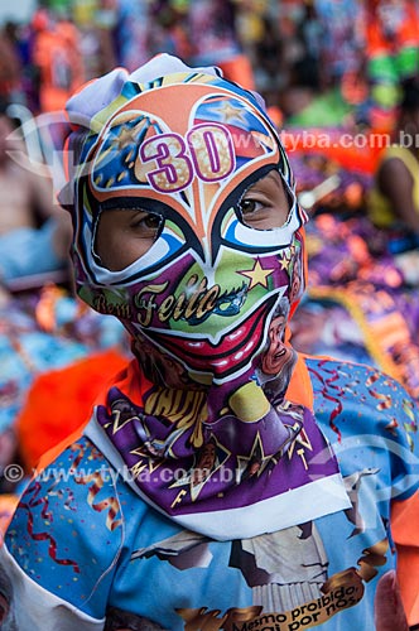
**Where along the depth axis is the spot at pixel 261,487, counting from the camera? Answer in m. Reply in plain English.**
The distance from the camera to the spot at pixel 261,487 comes out to 1.108 m.

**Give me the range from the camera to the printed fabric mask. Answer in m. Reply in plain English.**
Looking through the camera, the printed fabric mask is about 1.050 m away.

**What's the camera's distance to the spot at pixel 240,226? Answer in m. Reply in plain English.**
Looking through the camera, the spot at pixel 240,226 is about 1.066 m away.

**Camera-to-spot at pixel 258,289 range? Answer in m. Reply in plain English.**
The range from the camera to the spot at pixel 258,289 is 1.057 m.

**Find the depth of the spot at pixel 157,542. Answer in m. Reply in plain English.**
The distance from the camera to the spot at pixel 157,542 comes out to 1.114 m.

